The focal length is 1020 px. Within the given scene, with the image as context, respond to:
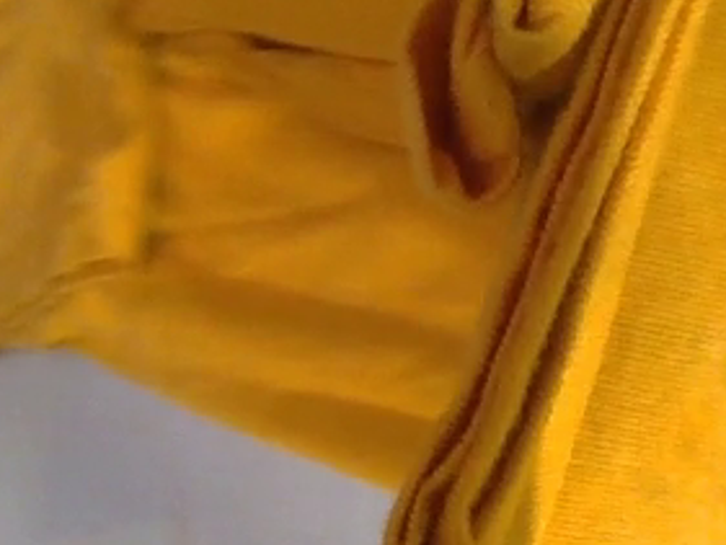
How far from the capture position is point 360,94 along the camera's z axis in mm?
249

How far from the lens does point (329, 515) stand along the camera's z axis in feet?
0.869

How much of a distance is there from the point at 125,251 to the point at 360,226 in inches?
3.71

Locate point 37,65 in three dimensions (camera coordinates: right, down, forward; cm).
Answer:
(-11.6, -7.4, 37.0)

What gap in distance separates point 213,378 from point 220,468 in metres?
0.029

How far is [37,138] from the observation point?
0.367 meters

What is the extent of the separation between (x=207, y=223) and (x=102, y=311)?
54mm

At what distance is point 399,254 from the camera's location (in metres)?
0.244

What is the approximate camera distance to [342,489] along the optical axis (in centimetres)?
26.1

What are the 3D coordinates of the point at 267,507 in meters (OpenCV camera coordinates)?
(-0.026, 0.065, 0.283)

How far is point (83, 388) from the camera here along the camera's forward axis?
1.160 feet

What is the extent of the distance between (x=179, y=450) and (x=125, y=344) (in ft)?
0.120

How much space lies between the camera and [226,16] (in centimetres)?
28.1

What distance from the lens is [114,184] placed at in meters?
0.313

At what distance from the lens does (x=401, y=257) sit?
24.4 cm

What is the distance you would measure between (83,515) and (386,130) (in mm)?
187

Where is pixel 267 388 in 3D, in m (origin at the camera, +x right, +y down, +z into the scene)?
(-0.025, 0.031, 0.273)
